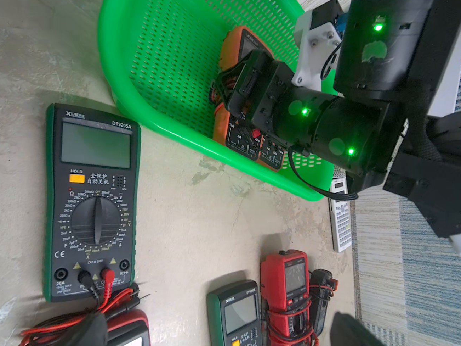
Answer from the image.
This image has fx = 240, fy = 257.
Input: If every pixel's x is replaced by image width minus x, does the red multimeter at [293, 338] then sit to the left or right of the green multimeter at [92, 138]?
Output: left
Input: A tight bounding box around the red multimeter at [293, 338] must grow to also include the green multimeter at [92, 138]. Which side edge has to be pushed outward, the left or right one?
Output: left
Input: Suppose the green multimeter at [92, 138] were placed in the red multimeter at [293, 338]'s spot. Would it appear larger in the camera image than it does now?
Output: no
Input: Ranking the objects by how close they appear to the image's bottom edge, closest first, does the red multimeter at [293, 338] rank above the green multimeter at [92, 138]?
Output: yes
